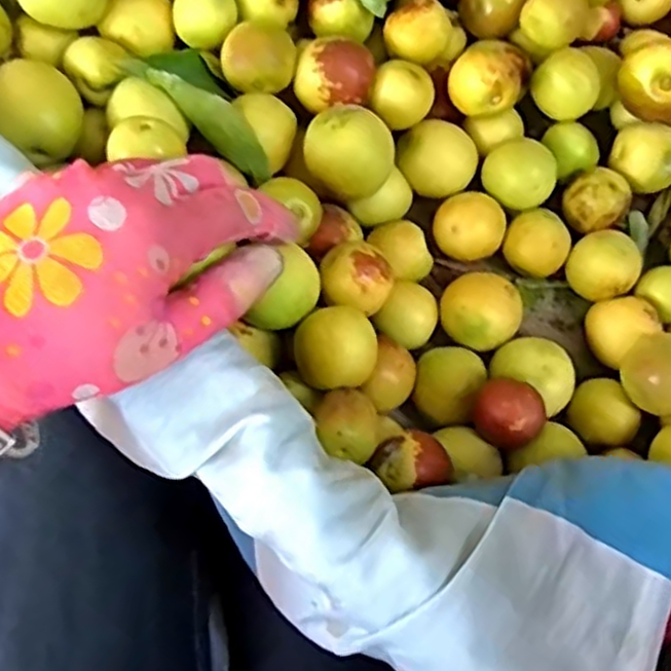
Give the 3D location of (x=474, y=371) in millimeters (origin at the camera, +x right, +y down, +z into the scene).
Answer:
(63, 16, 340)

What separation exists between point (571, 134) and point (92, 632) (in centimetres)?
34.8

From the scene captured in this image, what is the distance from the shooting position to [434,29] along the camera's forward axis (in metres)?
0.364

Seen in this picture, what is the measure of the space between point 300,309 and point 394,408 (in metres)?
0.065

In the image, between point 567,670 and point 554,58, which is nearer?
point 567,670

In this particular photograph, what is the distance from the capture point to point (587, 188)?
0.370m

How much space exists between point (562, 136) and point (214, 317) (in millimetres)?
217

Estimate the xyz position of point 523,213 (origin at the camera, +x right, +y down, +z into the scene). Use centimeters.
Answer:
(9.5, -6.2, 37.2)

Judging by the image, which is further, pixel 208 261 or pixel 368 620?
pixel 208 261

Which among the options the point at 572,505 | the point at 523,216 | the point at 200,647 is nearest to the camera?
the point at 572,505

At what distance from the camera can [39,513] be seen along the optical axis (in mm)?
379

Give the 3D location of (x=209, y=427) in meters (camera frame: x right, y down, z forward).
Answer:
(-0.046, 0.033, 0.274)

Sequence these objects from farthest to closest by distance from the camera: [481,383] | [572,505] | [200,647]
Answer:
[200,647], [481,383], [572,505]

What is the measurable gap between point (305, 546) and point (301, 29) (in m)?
0.262

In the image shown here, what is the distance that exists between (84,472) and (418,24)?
0.278m

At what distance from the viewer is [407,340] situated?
0.355 m

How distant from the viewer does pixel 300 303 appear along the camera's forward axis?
321 millimetres

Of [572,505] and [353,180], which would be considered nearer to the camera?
[572,505]

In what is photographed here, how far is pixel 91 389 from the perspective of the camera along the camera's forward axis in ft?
0.840

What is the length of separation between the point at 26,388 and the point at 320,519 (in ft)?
0.341

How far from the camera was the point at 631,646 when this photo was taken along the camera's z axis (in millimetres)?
262

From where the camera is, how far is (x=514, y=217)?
37.5 centimetres

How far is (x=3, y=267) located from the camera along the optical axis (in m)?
0.246
